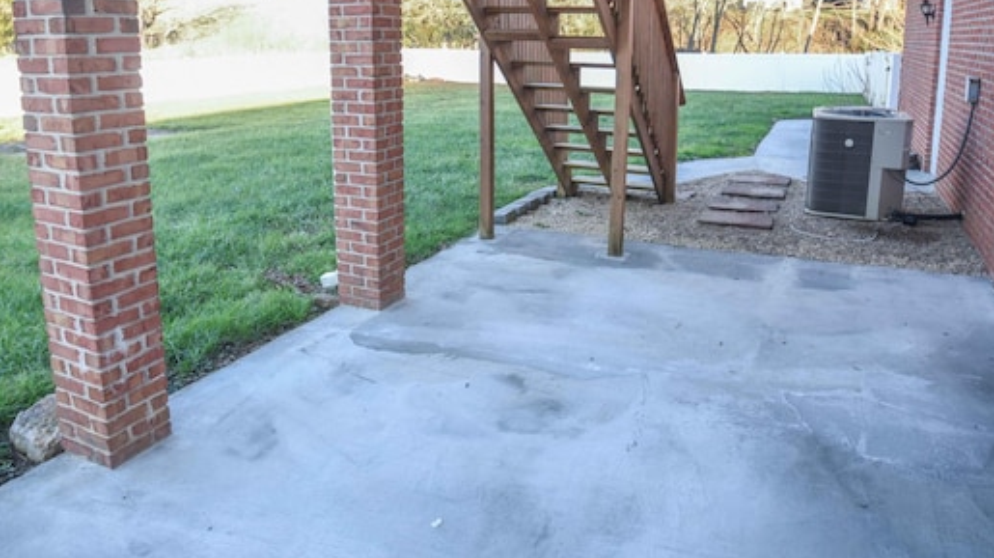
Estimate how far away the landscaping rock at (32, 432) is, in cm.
295.5
